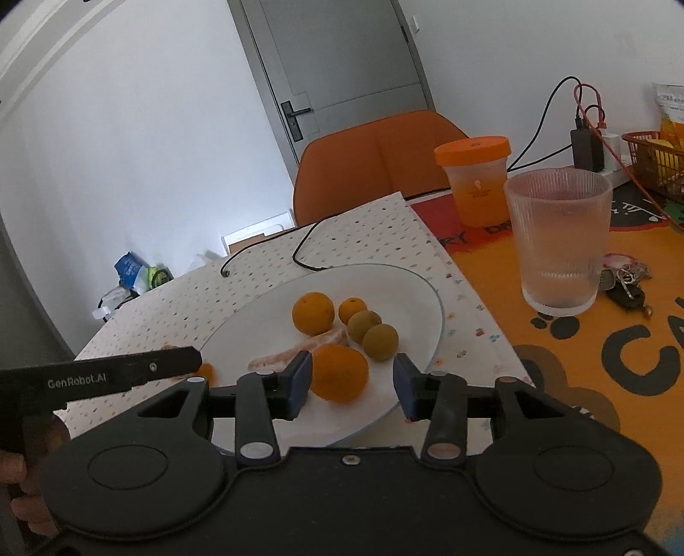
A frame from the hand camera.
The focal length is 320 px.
| distance from camera to the spot at pixel 343,232 | 52.3 centimeters |
| lens-to-spot at pixel 465,150 distance | 34.5 centimeters |
| the spot at pixel 305,15 or the spot at pixel 509,99 nearer camera | the spot at pixel 509,99 |
